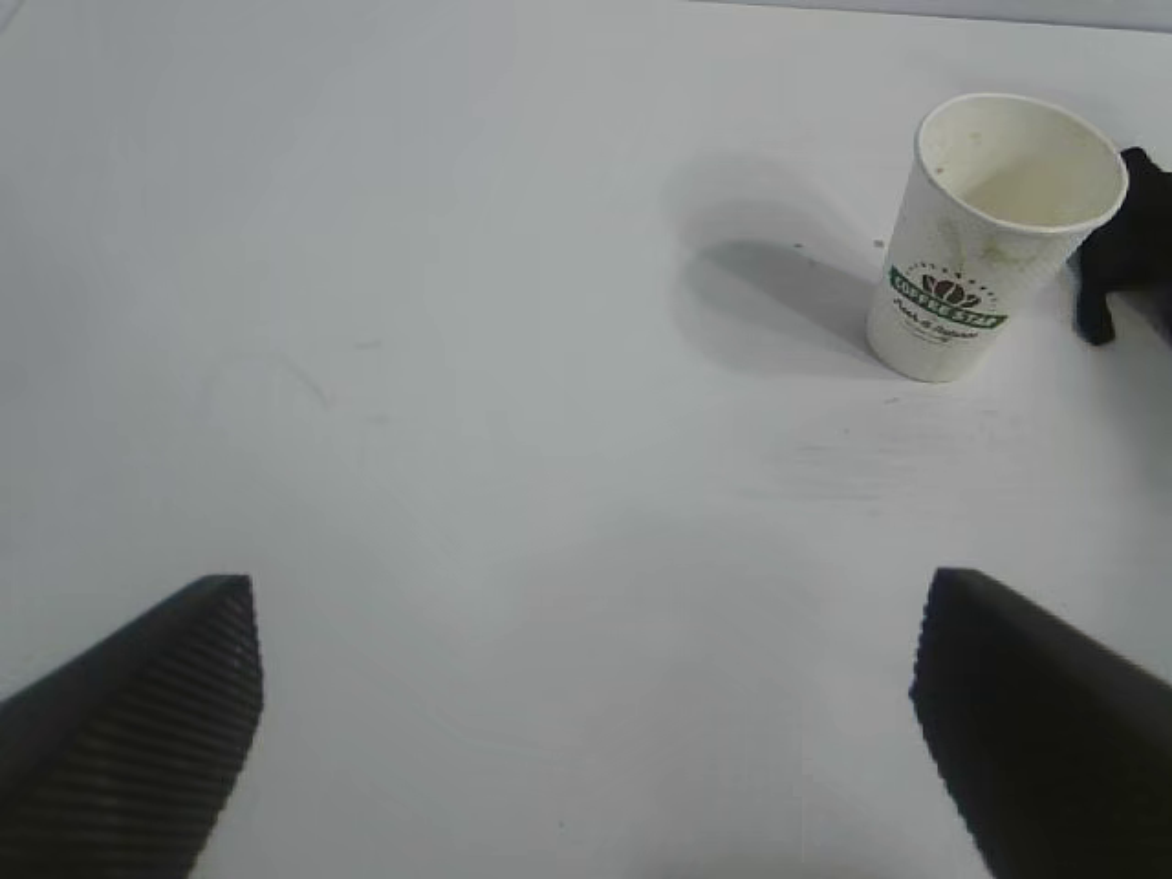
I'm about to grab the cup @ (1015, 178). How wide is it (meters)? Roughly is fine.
0.07 meters.
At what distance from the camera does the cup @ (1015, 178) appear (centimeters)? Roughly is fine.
45 centimeters.
